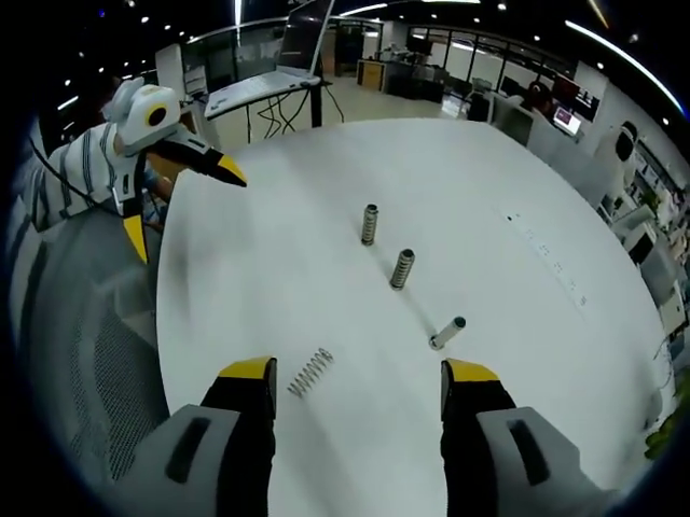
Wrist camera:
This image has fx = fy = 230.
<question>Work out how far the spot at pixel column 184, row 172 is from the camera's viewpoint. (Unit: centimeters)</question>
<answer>41.8 cm</answer>
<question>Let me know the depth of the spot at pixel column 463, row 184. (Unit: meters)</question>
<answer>0.404 m</answer>
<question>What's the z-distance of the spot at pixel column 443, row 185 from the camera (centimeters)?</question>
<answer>39.4 cm</answer>
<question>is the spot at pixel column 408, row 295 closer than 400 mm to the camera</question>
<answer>Yes</answer>
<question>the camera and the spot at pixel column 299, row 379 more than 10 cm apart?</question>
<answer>Yes</answer>
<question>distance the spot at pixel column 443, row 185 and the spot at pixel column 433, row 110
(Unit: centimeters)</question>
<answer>413.2 cm</answer>
